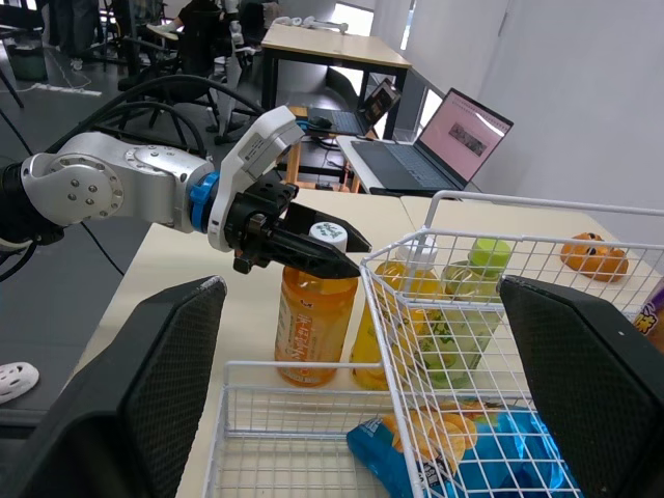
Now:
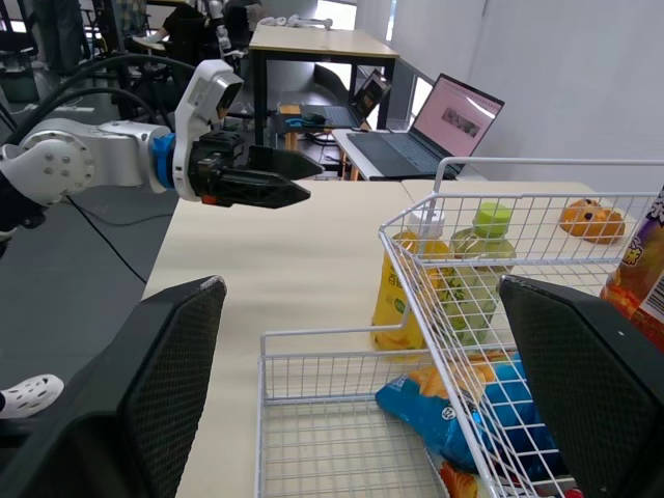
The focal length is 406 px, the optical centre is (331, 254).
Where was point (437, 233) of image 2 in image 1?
[425, 270]
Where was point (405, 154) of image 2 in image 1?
[408, 166]
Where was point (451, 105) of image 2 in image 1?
[459, 121]
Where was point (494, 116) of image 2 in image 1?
[503, 135]
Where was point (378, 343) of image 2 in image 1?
[356, 377]
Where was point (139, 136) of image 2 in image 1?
moved
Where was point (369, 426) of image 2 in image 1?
[336, 471]
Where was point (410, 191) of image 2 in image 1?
[408, 208]
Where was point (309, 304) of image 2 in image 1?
hidden
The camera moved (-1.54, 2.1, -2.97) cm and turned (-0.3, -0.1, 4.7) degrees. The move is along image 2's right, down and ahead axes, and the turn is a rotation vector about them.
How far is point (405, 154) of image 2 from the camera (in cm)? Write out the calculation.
Match in image 1: (408, 166)
Lens distortion: small
With the camera's turn undone = (408, 166) rotated by (0.3, 0.1, -4.7) degrees = (401, 158)
Disparity in x = 401 - 405 = -4 px, too small to triangulate
Depth by eye ≈ 111.3 cm
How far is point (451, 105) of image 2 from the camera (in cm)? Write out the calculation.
Match in image 1: (459, 121)
Lens distortion: small
With the camera's turn undone = (459, 121) rotated by (0.3, 0.1, -4.7) degrees = (449, 108)
Disparity in y = 108 - 105 = 3 px, too small to triangulate
Depth by eye ≈ 113.8 cm
